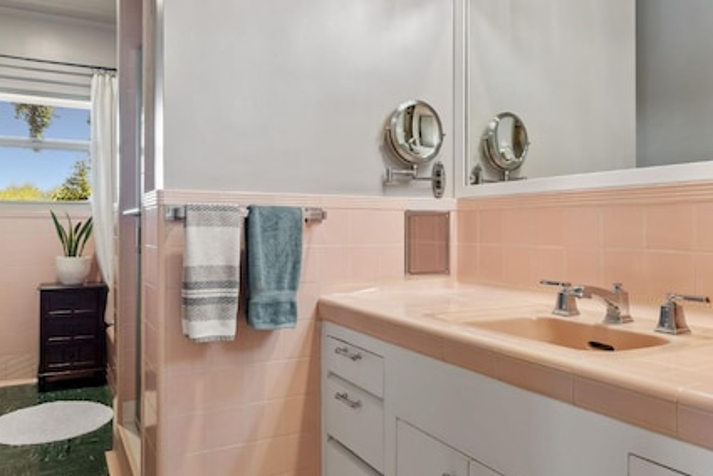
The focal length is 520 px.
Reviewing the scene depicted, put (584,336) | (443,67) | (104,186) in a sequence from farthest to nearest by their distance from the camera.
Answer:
(104,186) > (443,67) > (584,336)

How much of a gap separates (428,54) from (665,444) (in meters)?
1.49

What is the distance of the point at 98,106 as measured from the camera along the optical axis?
3265mm

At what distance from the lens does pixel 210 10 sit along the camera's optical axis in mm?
1489

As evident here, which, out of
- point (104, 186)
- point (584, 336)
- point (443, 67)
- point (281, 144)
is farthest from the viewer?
point (104, 186)

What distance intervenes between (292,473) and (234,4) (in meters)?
1.44

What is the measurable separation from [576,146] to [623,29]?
1.16ft

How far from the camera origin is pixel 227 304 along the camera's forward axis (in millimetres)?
1439

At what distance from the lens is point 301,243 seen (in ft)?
5.13

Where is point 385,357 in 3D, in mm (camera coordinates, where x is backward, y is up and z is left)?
(-1319, -298, -68)

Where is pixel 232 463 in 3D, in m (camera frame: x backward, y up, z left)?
(-1.54, -0.66, 0.37)

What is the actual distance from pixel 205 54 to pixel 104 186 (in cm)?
209

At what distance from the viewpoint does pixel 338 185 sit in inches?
67.2

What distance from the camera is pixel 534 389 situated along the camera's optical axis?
0.91m

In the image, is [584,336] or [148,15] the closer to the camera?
[584,336]

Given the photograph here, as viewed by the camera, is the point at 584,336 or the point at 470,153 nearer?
the point at 584,336

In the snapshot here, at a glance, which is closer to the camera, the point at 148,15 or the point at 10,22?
the point at 148,15

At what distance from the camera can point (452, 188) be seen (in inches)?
76.8

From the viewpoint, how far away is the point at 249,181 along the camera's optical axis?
5.11 ft

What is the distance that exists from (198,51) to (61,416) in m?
2.31

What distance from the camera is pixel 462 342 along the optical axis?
41.4 inches

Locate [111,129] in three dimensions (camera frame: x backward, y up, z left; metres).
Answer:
(-3.27, 0.70, 1.59)

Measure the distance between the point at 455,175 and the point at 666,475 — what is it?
1.35 meters
